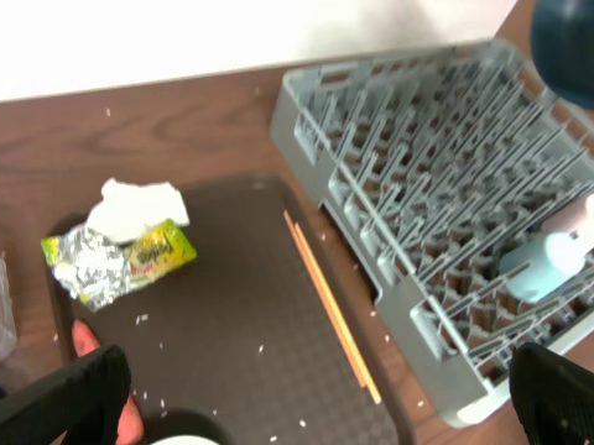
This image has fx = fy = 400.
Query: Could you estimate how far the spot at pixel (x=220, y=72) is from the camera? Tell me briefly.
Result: The spot at pixel (x=220, y=72) is at a depth of 26.5 inches.
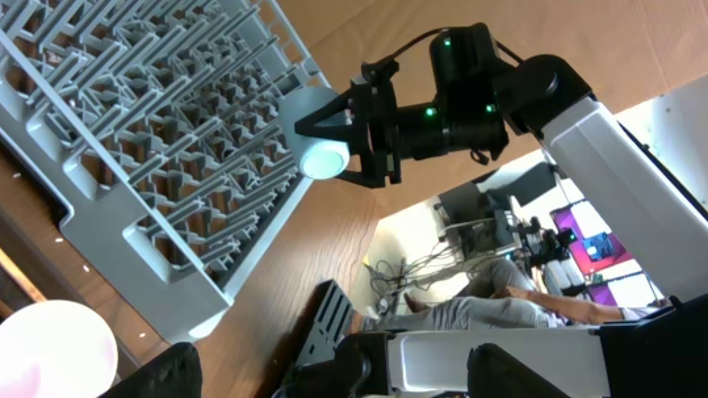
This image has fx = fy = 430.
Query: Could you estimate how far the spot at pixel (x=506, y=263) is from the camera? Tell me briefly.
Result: The spot at pixel (x=506, y=263) is at a depth of 99.1 inches.
